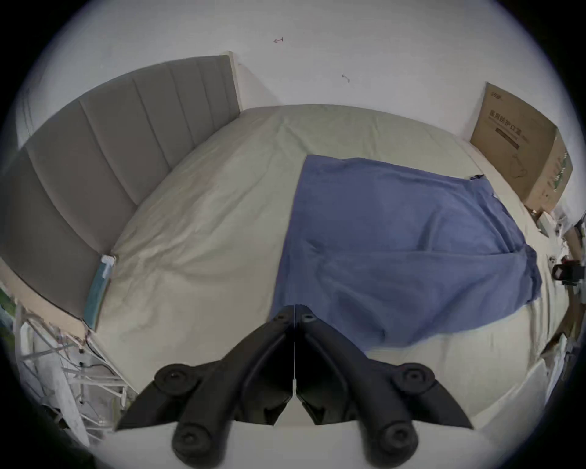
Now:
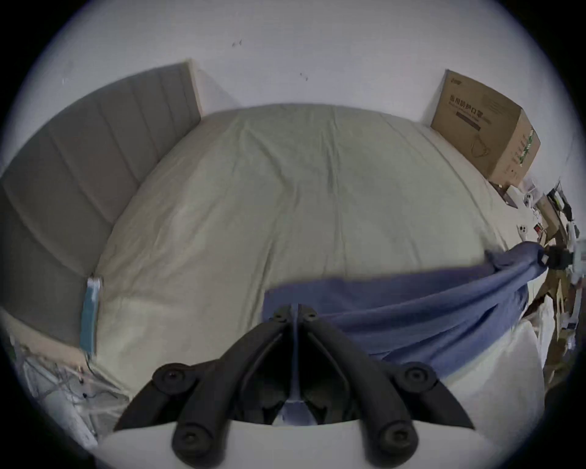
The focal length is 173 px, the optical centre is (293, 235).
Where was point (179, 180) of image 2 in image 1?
[211, 168]
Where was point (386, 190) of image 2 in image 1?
[427, 199]
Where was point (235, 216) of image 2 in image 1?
[265, 208]
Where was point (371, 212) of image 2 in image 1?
[411, 221]
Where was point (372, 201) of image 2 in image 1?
[413, 209]
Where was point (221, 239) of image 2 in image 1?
[247, 230]
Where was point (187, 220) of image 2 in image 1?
[214, 206]
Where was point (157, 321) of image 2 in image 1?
[165, 306]
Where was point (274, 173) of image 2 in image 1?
[311, 169]
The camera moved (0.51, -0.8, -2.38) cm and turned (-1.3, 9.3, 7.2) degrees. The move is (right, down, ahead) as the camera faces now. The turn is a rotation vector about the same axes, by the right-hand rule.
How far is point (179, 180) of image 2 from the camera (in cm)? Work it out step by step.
Same point in image 1: (211, 168)
Lens distortion: too large to triangulate
Depth ~ 36.0 cm
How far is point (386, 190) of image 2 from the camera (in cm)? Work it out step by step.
Same point in image 1: (427, 199)
Lens distortion: too large to triangulate
Depth ~ 33.3 cm
